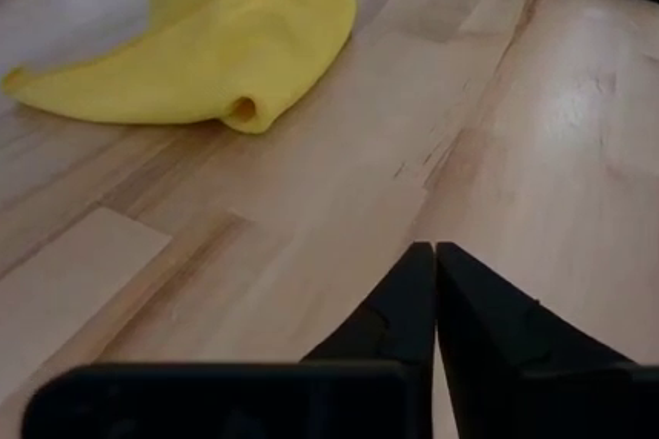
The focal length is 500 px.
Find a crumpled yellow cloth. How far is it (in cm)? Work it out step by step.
Location: (206, 48)
Endpoints: (3, 91), (351, 31)
Apparent size = √((351 - 3)² + (91 - 31)²) = 353 px
Real size ≈ 22.1 cm
Distance from the camera = focal length · real size / apparent size = 500 · 22.1 / 353 = 31.3 cm
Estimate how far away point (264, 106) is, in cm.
27.5
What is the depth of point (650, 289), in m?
0.245
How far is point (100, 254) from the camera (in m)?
0.215
